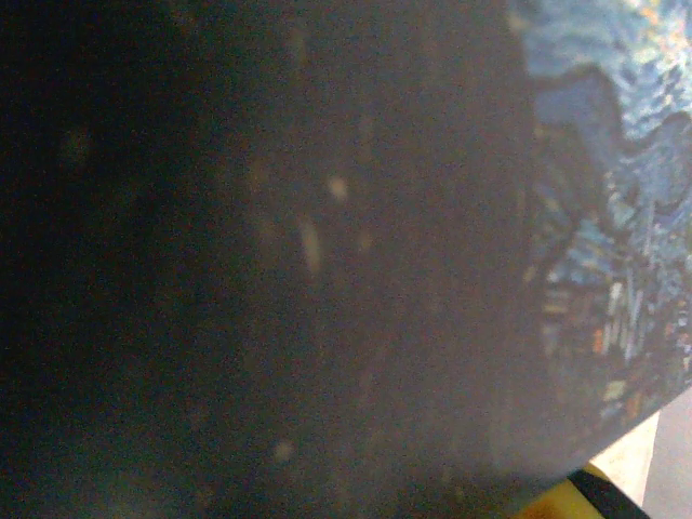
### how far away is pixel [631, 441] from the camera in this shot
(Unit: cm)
approximately 40.0cm

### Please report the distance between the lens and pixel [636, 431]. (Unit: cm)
approximately 41.2cm

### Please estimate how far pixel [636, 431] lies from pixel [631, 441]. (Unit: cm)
approximately 1.8cm

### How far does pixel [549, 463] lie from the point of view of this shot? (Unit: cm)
approximately 7.6cm

